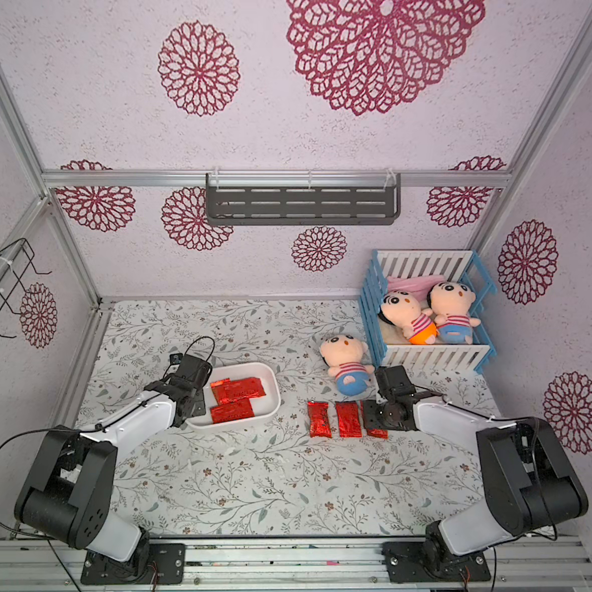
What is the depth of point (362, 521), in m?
0.81
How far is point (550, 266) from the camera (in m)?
0.87
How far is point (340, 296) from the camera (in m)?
1.27
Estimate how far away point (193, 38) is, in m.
0.75
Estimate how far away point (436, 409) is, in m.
0.63
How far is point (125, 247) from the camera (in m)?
1.13
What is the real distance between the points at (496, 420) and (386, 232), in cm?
72.6
